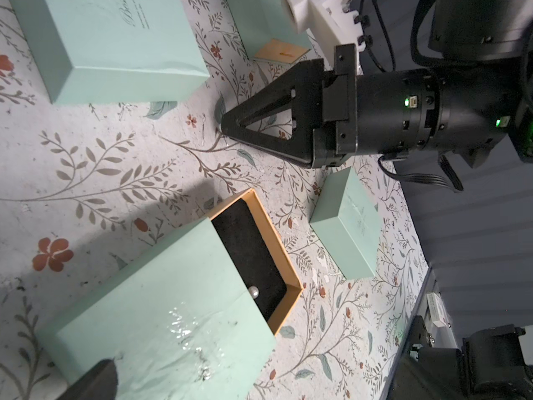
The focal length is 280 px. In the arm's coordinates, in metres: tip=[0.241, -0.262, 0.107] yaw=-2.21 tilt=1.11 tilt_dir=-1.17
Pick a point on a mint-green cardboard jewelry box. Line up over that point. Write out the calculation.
Mint-green cardboard jewelry box: at (156, 323)
Going straight down, the gripper lands at: (169, 365)
Gap right in the image ≈ -0.010 m
Gap up in the image ≈ 0.016 m
Image right, in the arm's axes = (cos(yaw), sin(yaw)) = (cos(-2.21), sin(-2.21)) = (-0.597, -0.803)
Image up, in the arm's axes = (-sin(yaw), cos(yaw)) = (0.803, -0.597)
Move = gap right × image right + gap up × image up = -0.010 × (-0.597, -0.803) + 0.016 × (0.803, -0.597) = (0.019, -0.002) m
Target = tip + move = (0.241, -0.262) + (0.019, -0.002) = (0.260, -0.264) m
Distance to move = √(0.019² + (-0.002)²) = 0.019 m
Already lined up (within 0.02 m)? 0.019 < 0.02, so yes
